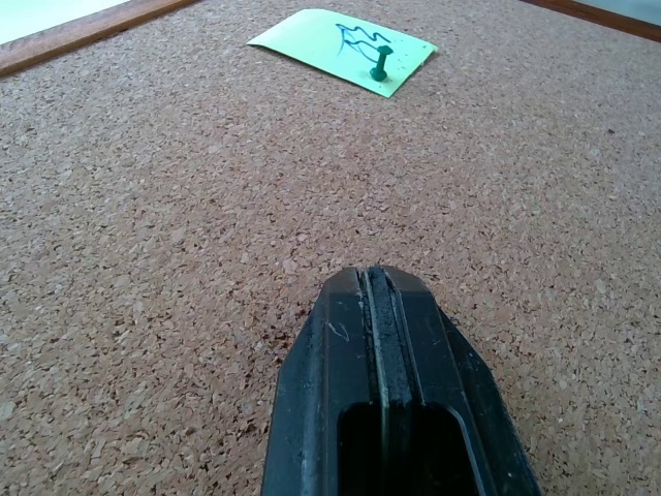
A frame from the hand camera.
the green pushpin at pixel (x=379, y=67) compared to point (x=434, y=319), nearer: Point (x=434, y=319)
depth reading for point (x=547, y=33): 223 millimeters
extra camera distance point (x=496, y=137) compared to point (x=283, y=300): 52 millimeters
